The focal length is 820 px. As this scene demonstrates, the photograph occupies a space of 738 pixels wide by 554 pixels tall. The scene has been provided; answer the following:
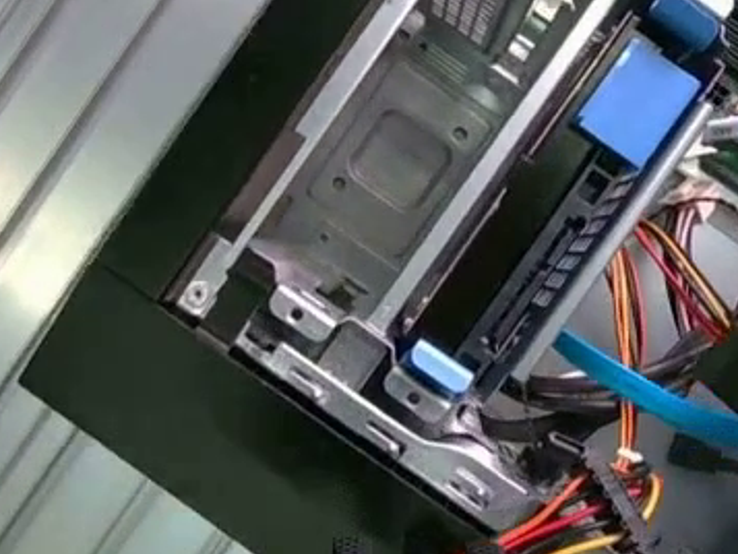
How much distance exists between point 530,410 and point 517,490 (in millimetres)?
107

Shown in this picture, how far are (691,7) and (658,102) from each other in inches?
0.93

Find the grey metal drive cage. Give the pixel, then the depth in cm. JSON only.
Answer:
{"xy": [406, 166], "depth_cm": 36.0}

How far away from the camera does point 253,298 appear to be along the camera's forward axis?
0.20 m

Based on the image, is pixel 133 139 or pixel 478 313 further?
pixel 133 139

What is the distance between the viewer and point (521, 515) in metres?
0.20

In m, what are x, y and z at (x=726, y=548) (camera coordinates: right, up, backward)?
(0.156, -0.119, -0.358)

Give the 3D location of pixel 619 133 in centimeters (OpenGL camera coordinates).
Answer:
(6.2, 3.6, -20.3)

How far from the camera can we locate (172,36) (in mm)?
365

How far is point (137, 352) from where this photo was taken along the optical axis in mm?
193

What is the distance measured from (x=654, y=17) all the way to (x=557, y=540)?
128 mm

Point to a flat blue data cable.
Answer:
[674, 406]

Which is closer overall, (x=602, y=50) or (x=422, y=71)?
(x=602, y=50)

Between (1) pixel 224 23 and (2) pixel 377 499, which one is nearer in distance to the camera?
(2) pixel 377 499

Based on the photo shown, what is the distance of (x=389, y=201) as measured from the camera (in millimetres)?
361

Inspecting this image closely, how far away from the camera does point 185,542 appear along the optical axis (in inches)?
14.72

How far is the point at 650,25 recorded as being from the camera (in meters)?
0.20

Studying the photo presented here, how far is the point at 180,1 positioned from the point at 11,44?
80mm

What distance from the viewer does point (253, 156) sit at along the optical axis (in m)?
0.19
